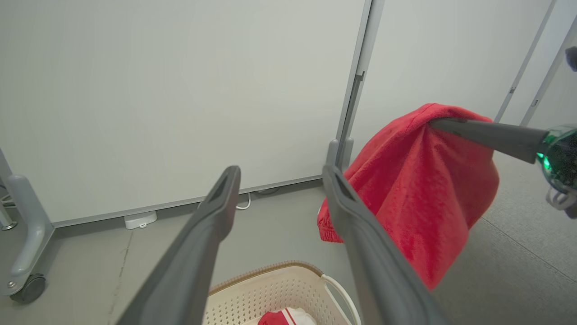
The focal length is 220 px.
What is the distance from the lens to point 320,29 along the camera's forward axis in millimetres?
650

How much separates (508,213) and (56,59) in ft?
3.07

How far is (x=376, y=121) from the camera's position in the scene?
92.3 centimetres

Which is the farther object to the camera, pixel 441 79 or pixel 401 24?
pixel 441 79

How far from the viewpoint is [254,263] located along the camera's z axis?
629 mm

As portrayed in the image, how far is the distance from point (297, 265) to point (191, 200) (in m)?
0.44

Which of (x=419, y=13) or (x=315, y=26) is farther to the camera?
(x=419, y=13)

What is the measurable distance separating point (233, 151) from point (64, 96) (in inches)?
16.88

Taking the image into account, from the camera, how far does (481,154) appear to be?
7.33 inches

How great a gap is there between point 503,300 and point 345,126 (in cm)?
66.4

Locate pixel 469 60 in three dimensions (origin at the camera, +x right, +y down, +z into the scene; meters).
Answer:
(0.809, -0.431, 0.950)

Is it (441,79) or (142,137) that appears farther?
(441,79)

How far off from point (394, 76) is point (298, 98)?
0.41 meters

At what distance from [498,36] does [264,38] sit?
1.09m

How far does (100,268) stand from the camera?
0.56 metres

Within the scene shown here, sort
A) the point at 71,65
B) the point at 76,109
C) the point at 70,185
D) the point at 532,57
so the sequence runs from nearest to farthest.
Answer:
the point at 71,65 → the point at 76,109 → the point at 70,185 → the point at 532,57

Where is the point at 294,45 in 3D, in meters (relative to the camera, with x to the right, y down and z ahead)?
(0.015, -0.327, 0.639)

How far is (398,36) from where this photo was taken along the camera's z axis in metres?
0.77

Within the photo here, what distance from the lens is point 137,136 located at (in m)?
0.58

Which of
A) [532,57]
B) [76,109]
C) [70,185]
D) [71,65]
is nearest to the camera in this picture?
[71,65]

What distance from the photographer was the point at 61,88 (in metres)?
0.46

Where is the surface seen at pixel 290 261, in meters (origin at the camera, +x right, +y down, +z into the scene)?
(0.004, 0.224, 0.469)

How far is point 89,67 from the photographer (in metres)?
0.47
